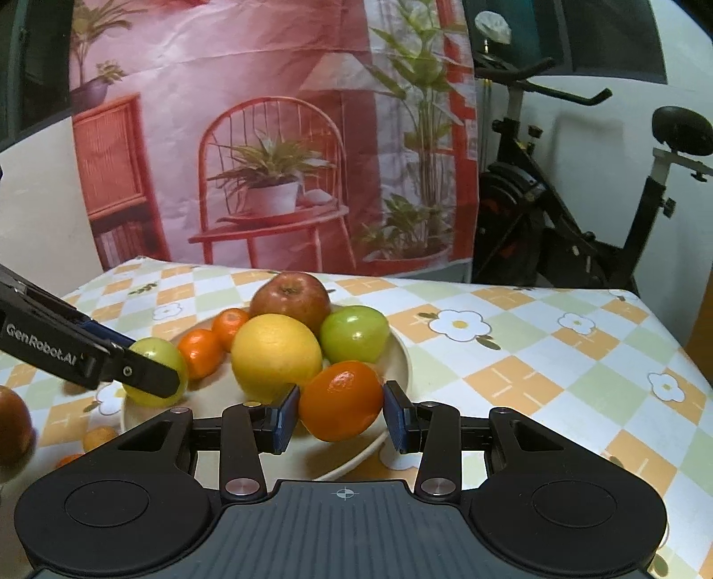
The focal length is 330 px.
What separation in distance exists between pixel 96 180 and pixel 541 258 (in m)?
1.41

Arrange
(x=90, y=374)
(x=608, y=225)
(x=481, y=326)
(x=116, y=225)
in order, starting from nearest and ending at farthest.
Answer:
(x=90, y=374) → (x=481, y=326) → (x=116, y=225) → (x=608, y=225)

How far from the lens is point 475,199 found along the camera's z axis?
107.4cm

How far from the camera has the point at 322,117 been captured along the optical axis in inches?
31.35

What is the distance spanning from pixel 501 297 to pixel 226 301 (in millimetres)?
306

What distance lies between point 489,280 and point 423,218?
41.7 cm

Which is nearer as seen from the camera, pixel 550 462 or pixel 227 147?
pixel 550 462

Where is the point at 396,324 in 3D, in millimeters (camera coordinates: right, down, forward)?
(48, 12, 294)

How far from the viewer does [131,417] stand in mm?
175

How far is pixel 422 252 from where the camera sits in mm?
1102

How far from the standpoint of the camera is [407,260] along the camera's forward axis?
3.589 feet

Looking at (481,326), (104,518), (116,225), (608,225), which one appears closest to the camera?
(104,518)

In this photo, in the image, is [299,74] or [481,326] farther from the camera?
[299,74]

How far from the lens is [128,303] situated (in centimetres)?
39.1

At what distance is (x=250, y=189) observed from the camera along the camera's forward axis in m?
0.82

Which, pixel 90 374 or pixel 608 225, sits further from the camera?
pixel 608 225

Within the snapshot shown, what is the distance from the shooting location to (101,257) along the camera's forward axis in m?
0.72

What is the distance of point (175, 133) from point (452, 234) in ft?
3.07

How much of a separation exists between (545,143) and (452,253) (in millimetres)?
657

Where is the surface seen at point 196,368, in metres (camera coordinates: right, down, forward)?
(-0.107, 0.041, 0.225)

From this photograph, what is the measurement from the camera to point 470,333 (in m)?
0.27

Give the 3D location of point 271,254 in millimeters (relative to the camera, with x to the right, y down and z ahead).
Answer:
(-201, -162, 917)

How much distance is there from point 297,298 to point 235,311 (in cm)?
6.6
